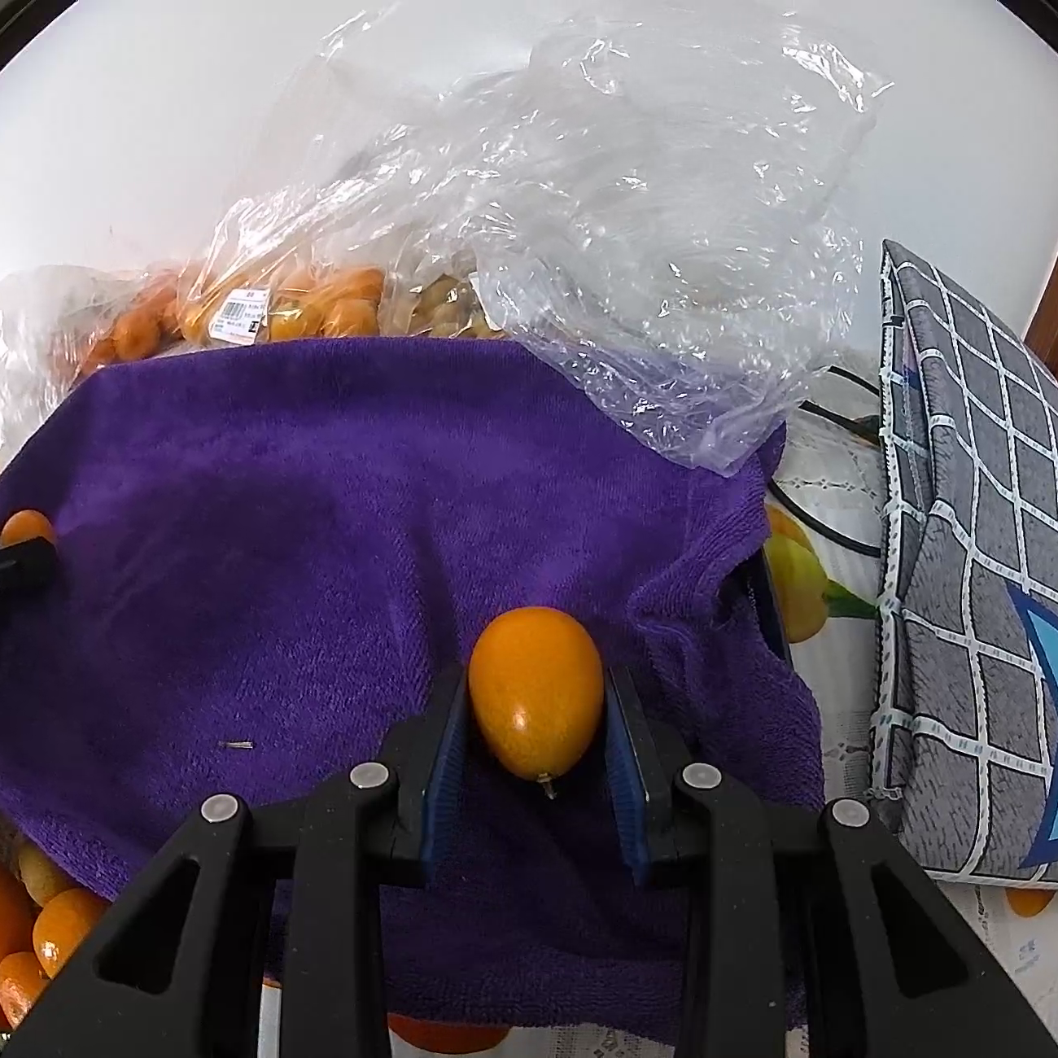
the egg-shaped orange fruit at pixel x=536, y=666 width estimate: 29mm.
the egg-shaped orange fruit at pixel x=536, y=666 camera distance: 104mm.
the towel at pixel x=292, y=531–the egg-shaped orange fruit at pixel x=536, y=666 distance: 108mm.
